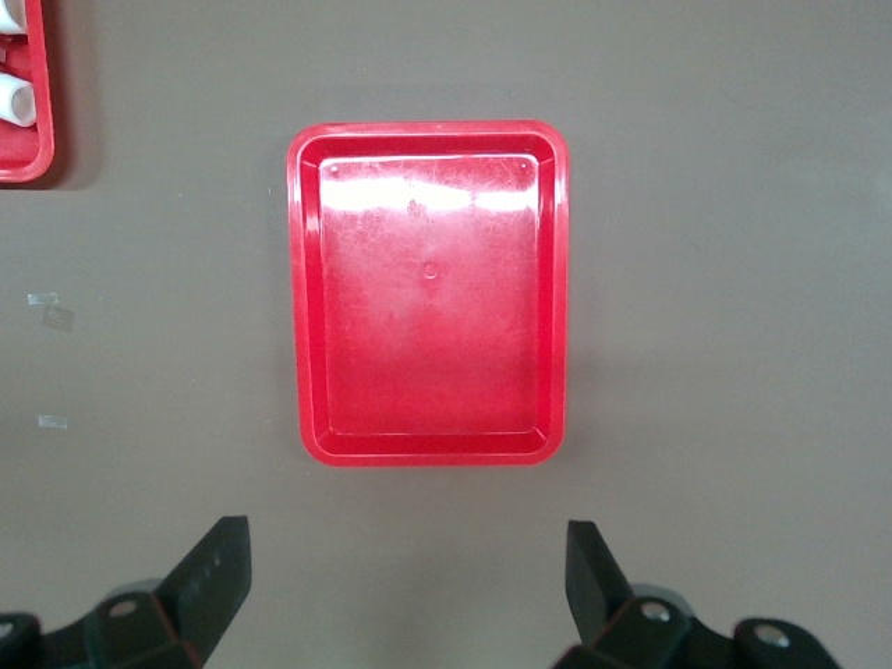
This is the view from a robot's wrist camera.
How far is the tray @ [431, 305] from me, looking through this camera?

0.551 metres.

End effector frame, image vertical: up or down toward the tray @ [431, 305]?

Up.

